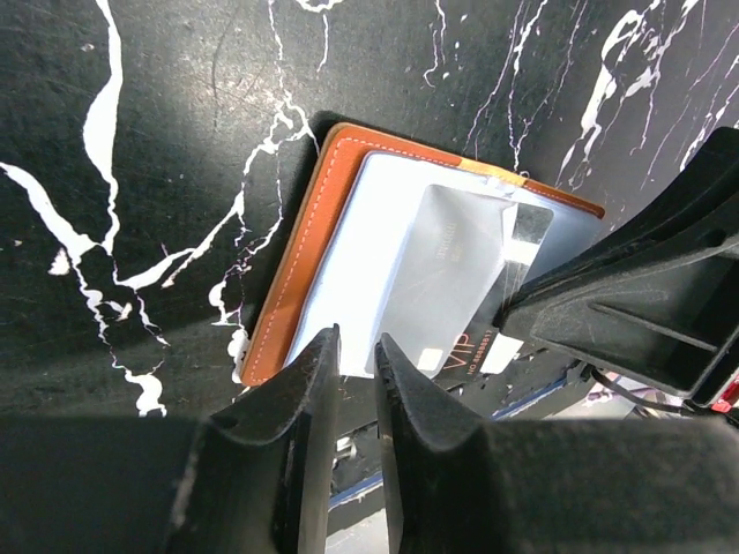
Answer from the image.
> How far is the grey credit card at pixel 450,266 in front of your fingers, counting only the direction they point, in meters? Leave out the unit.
0.034
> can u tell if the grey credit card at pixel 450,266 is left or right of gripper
right
